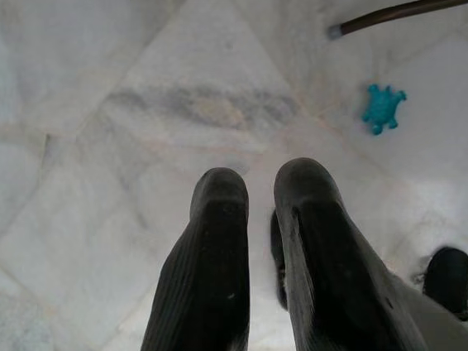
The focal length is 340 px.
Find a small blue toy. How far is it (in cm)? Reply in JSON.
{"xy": [383, 108], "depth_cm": 61.2}
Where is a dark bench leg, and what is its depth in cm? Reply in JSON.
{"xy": [410, 6], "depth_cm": 53.3}
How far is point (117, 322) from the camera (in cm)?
66.0
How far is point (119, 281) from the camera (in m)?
0.663
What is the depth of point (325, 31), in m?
0.644
